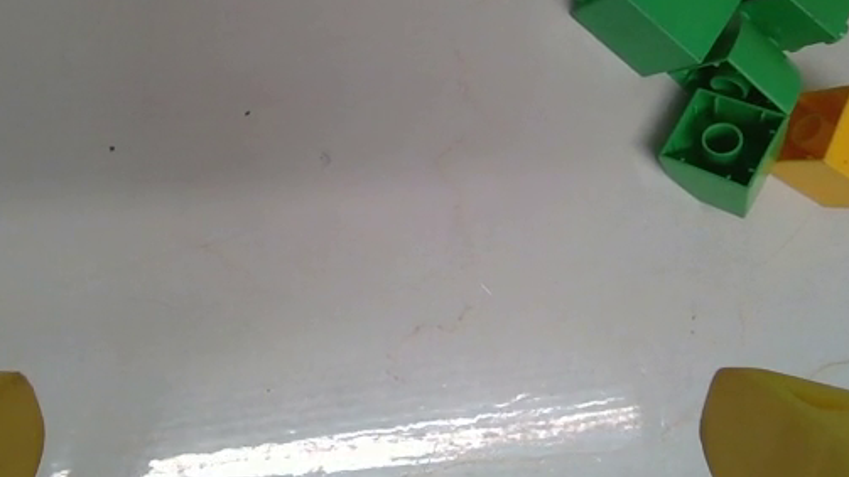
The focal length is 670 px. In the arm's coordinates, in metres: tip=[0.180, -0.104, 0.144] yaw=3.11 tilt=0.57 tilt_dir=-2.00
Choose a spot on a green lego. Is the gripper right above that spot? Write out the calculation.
Green lego: pixel (659, 4)
Where the gripper would land: (273, 293)
Error right in the picture ≈ 0.123 m
Error up in the picture ≈ 0.094 m
Picture right, in the arm's axes = (cos(yaw), sin(yaw)) = (cos(3.11), sin(3.11)) = (-1.000, 0.032)
Picture up, in the arm's axes = (-sin(yaw), cos(yaw)) = (-0.032, -1.000)
Move = error right × picture right + error up × picture up = 0.123 × (-1.000, 0.032) + 0.094 × (-0.032, -1.000) = (-0.126, -0.090) m
Goal = tip + move = (0.180, -0.104) + (-0.126, -0.090) = (0.054, -0.194) m
Distance to move = √((-0.126)² + (-0.090)²) = 0.155 m
Lined up (within 0.02 m)? 0.155 ≥ 0.02, so no
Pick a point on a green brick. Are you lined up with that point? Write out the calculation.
Green brick: pixel (746, 68)
Where the gripper would land: (273, 293)
Error right in the picture ≈ 0.157 m
Error up in the picture ≈ 0.074 m
Picture right, in the arm's axes = (cos(yaw), sin(yaw)) = (cos(3.11), sin(3.11)) = (-1.000, 0.032)
Picture up, in the arm's axes = (-sin(yaw), cos(yaw)) = (-0.032, -1.000)
Move = error right × picture right + error up × picture up = 0.157 × (-1.000, 0.032) + 0.074 × (-0.032, -1.000) = (-0.159, -0.069) m
Goal = tip + move = (0.180, -0.104) + (-0.159, -0.069) = (0.021, -0.173) m
Distance to move = √((-0.159)² + (-0.069)²) = 0.173 m
Lined up (within 0.02 m)? 0.173 ≥ 0.02, so no
